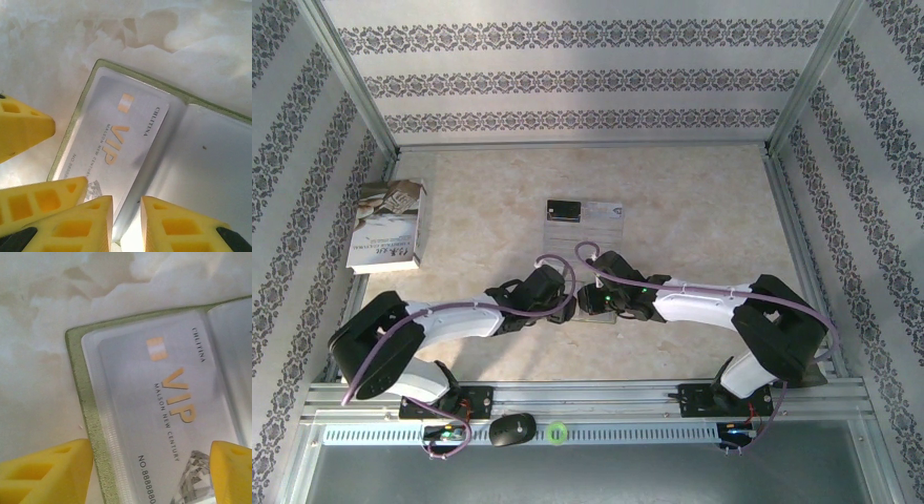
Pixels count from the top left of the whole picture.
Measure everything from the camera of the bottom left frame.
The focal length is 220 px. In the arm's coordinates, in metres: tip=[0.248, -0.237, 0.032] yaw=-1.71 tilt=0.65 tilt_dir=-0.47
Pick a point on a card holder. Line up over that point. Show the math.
Card holder: at (88, 419)
Spot straight below the gripper: (142, 444)
Offset right in the image ≈ -0.027 m
Offset up in the image ≈ 0.012 m
Image right, in the arm's axes = (cos(yaw), sin(yaw)) = (cos(-1.71), sin(-1.71)) = (-0.139, -0.990)
Image up, in the arm's axes = (-sin(yaw), cos(yaw)) = (0.990, -0.139)
Move = offset right × image right + offset up × image up = -0.027 × (-0.139, -0.990) + 0.012 × (0.990, -0.139) = (0.016, 0.025) m
Goal = tip + move = (0.248, -0.237) + (0.016, 0.025) = (0.264, -0.212) m
Distance to move = √(0.016² + 0.025²) = 0.030 m
Lined up before moving (within 0.02 m)? 0.030 ≥ 0.02, so no
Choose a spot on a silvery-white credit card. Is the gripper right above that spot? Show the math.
Silvery-white credit card: at (164, 402)
Spot straight below the gripper: (142, 444)
Offset right in the image ≈ 0.010 m
Offset up in the image ≈ 0.021 m
Image right, in the arm's axes = (cos(yaw), sin(yaw)) = (cos(-1.71), sin(-1.71)) = (-0.139, -0.990)
Image up, in the arm's axes = (-sin(yaw), cos(yaw)) = (0.990, -0.139)
Move = offset right × image right + offset up × image up = 0.010 × (-0.139, -0.990) + 0.021 × (0.990, -0.139) = (0.019, -0.013) m
Goal = tip + move = (0.248, -0.237) + (0.019, -0.013) = (0.267, -0.250) m
Distance to move = √(0.019² + (-0.013)²) = 0.023 m
Lined up (within 0.02 m)? 0.023 ≥ 0.02, so no
